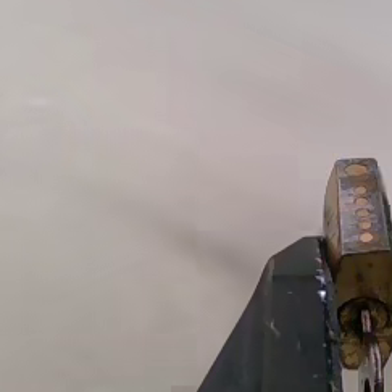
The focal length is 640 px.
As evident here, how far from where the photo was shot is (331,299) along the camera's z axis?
0.248 feet

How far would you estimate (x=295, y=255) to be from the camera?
86 mm

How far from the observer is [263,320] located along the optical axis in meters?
0.072

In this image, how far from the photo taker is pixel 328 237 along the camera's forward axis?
9.9cm

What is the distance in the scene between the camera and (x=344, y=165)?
0.365 ft

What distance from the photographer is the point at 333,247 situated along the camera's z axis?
9.5 cm

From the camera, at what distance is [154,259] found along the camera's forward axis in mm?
215

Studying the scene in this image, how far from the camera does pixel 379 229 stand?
0.307 ft

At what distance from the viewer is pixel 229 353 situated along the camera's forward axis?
0.234 ft
